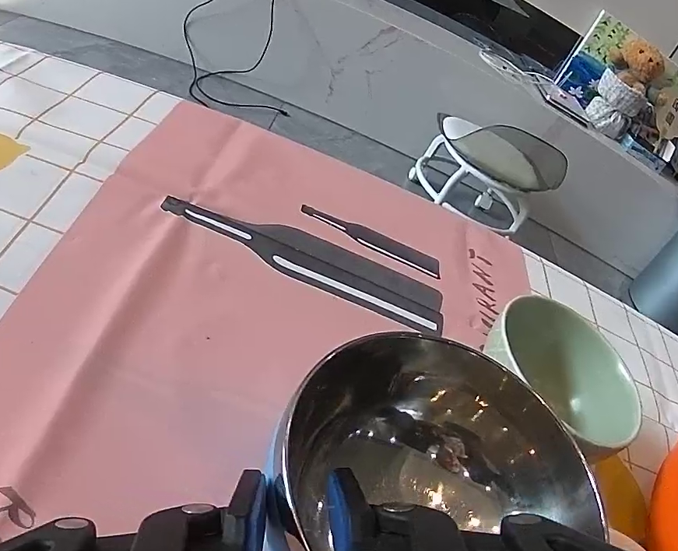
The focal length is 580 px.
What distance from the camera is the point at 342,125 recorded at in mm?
1401

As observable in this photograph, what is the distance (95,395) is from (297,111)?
1247 millimetres

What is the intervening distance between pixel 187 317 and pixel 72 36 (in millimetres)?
1324

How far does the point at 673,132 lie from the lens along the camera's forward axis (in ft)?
4.640

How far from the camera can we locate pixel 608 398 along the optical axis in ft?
0.949

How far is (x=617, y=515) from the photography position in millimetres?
281

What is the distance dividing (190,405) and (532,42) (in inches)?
61.24

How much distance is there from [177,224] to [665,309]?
142.4 centimetres

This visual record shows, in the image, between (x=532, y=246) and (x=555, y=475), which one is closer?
(x=555, y=475)

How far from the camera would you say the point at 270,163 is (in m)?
0.384

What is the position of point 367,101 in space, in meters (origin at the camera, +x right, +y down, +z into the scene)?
(0.070, -0.418, 1.354)

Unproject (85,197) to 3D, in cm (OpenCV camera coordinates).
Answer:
(-13.4, -4.4, 28.8)

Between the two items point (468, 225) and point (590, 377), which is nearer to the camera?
point (590, 377)

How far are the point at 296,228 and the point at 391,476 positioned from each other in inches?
7.22

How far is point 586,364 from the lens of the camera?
0.993 ft

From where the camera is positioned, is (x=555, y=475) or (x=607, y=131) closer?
(x=555, y=475)

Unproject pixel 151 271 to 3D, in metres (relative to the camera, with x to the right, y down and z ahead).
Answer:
(-0.090, -0.003, 0.269)

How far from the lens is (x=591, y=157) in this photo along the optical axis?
135.6cm

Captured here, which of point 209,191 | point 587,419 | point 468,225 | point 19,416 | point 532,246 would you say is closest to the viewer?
point 19,416

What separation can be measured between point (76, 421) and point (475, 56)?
1.376 meters

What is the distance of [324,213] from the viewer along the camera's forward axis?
364mm

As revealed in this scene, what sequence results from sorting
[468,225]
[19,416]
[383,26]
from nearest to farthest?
[19,416] → [468,225] → [383,26]

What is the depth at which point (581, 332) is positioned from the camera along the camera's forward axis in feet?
0.997
